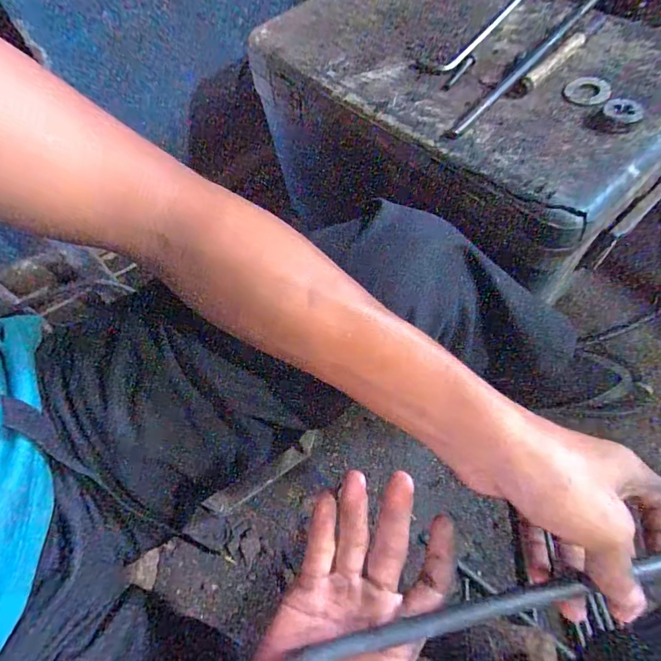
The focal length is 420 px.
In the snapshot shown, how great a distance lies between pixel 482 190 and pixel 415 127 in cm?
9.7

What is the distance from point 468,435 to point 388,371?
55 mm

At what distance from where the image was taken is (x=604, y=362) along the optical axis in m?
0.685

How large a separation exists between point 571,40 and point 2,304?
0.584 meters

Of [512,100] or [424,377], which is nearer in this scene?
[424,377]

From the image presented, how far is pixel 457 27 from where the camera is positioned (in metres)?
0.511

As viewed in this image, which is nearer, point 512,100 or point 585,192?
point 585,192

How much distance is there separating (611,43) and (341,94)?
0.989ft

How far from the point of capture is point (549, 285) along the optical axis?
1.521 ft

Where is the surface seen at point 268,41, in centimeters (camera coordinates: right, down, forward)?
(-7.9, -36.8, 53.9)

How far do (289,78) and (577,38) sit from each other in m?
0.327

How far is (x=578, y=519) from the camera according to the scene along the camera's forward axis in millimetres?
211

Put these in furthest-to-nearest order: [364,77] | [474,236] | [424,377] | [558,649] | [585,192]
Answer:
[364,77] > [474,236] > [585,192] > [558,649] > [424,377]

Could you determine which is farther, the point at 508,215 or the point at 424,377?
the point at 508,215

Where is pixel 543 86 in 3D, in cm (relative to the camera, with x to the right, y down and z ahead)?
(22.4, -25.6, 44.5)

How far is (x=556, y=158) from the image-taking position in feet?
1.320

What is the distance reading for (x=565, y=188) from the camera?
1.247 ft

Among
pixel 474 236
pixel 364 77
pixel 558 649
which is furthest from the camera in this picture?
pixel 364 77

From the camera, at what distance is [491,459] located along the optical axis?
228 mm

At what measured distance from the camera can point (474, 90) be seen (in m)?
0.457

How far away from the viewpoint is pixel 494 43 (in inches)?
19.21

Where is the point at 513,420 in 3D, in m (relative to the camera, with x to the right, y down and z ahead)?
(0.096, 0.047, 0.222)

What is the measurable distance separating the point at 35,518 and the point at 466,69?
58.1 cm
